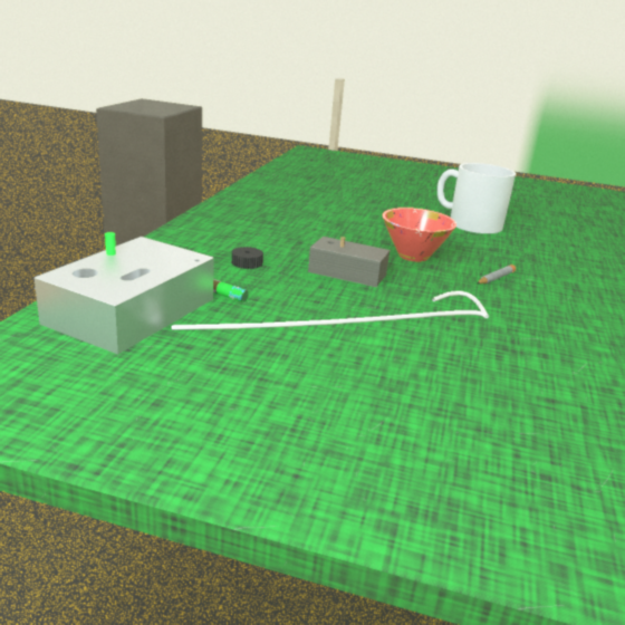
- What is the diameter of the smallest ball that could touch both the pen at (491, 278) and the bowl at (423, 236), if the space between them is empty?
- 74 mm.
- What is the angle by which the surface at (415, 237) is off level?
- 63°.
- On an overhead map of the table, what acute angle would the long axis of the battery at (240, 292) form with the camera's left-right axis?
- 31°.
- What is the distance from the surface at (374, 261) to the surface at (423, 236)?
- 100 mm.
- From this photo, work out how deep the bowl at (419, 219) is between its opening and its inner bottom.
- 50 mm.
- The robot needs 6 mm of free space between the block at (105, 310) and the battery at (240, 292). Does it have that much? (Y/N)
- Y.
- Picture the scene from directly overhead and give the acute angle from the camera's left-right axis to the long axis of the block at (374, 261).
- 21°.
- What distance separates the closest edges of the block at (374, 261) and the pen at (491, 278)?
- 115 mm.
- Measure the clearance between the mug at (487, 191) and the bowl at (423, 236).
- 123 mm.
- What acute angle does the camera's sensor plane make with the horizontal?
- 64°.
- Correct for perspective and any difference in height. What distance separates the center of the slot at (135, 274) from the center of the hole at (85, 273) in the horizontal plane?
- 48 mm.
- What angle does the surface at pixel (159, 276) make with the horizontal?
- 1°.
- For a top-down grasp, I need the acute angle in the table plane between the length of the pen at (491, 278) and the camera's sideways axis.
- 45°.
